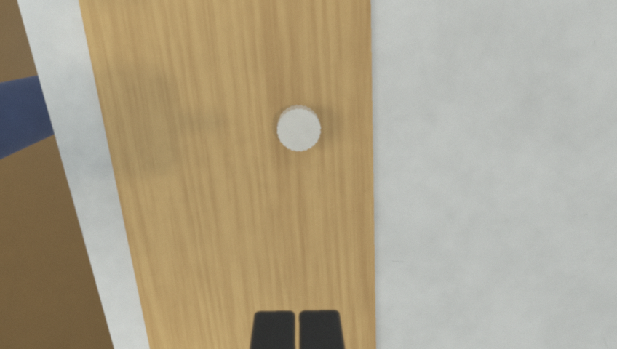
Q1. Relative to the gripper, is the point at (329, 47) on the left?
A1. Nope.

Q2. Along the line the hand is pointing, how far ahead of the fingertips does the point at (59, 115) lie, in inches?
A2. Around 10.1 in to go.

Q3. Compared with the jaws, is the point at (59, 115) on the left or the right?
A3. Left, judging by the image.

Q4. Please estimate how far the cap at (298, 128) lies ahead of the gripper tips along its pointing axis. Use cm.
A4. Around 23.9 cm to go.

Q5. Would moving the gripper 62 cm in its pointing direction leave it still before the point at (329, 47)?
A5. Nope.

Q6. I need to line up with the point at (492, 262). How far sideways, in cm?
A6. 17.1 cm to the right, more or less.

